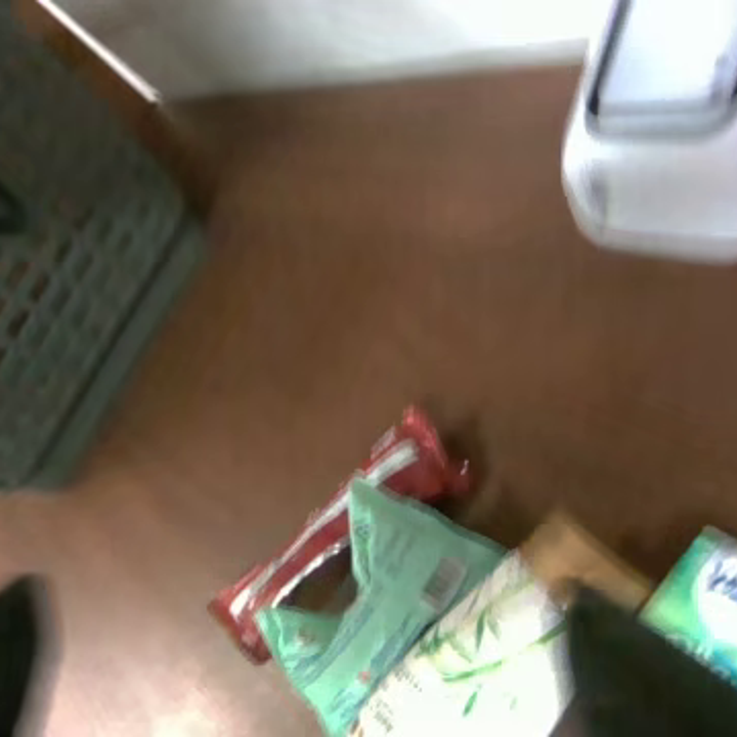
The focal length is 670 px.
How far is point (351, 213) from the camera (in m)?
0.542
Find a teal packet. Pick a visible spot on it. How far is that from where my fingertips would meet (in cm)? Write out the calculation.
Where the fingertips would meet: pixel (297, 610), depth: about 9.5 cm
Teal packet: pixel (420, 561), depth: about 31.0 cm
Forward = object depth - fingertip depth = 31.0 - 9.5 = 21.5 cm
Right of the fingertips: about 5.7 cm
Down from the fingertips: about 5.7 cm
Distance = sqrt(forward^2 + right^2 + down^2) = sqrt(21.5^2 + 5.7^2 + 5.7^2) = 23.0 cm
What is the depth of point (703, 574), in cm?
24.5
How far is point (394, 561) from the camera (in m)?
0.312
